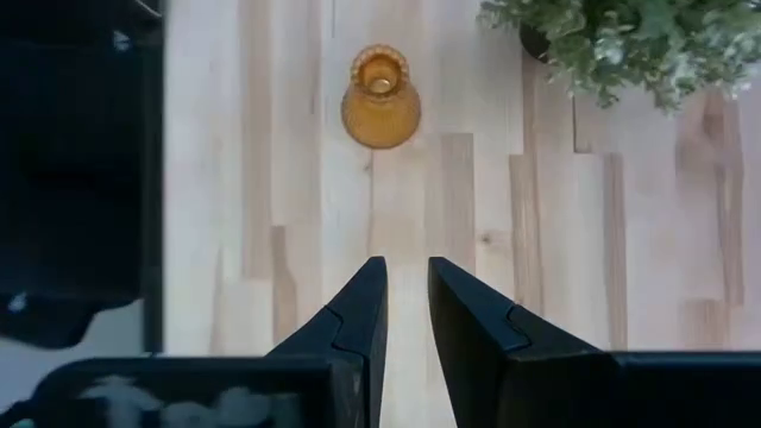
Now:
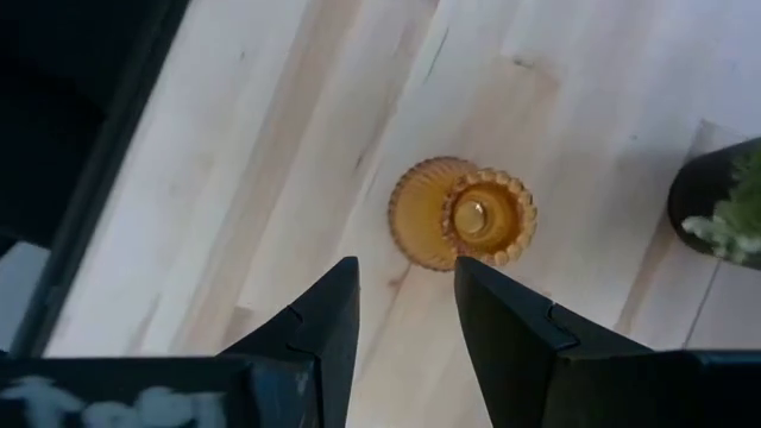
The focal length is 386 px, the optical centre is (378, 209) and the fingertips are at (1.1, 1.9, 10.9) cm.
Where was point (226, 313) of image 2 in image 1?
[267, 234]
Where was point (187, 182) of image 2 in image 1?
[209, 161]
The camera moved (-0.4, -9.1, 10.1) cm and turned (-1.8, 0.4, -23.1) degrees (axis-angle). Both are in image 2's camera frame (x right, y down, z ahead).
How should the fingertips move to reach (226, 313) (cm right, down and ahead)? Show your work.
Match in image 1: (267, 234)
Lens distortion: small
With the camera's turn undone = (267, 234) rotated by (1.8, -0.4, 23.1) degrees = (266, 176)
Shift in y = 176 − 313 = -137 px
Pixels from centre = 176 − 209 = -33 px
Depth = (focal length × move down − pixels from centre × move ahead) / shift = (386 × (-9.1) − (-33) × 10.1) / (-137) = (-3512.6 − (-333.3)) / (-137) = -3179.3 / (-137) = 23.2 cm
Right of the camera = (x − centre x) × depth / focal length = (226 − 378) × 23.2 / 386 = -9.1 cm
Down from the camera = (y − centre y) × depth / focal length = (313 − 209) × 23.2 / 386 = 6.3 cm
Offset = (right, down, depth) − fingertips = (-9.1, 6.3, 23.2) − (1.1, 1.9, 10.9) = (-10.2, 4.4, 12.3) cm
If I closed now, would that point be between the fingertips? no
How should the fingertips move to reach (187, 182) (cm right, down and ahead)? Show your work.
Match in image 1: (209, 161)
Lens distortion: small
With the camera's turn undone = (209, 161) rotated by (1.8, -0.4, 23.1) degrees = (240, 85)
Shift in y = 85 − 182 = -97 px
Pixels from centre = 85 − 209 = -124 px
Depth = (focal length × move down − pixels from centre × move ahead) / shift = (386 × (-9.1) − (-124) × 10.1) / (-97) = (-3512.6 − (-1252.4)) / (-97) = -2260.2 / (-97) = 23.3 cm
Right of the camera = (x − centre x) × depth / focal length = (187 − 378) × 23.3 / 386 = -11.5 cm
Down from the camera = (y − centre y) × depth / focal length = (182 − 209) × 23.3 / 386 = -1.6 cm
Offset = (right, down, depth) − fingertips = (-11.5, -1.6, 23.3) − (1.1, 1.9, 10.9) = (-12.6, -3.5, 12.4) cm
If I closed now, would that point be between the fingertips? no
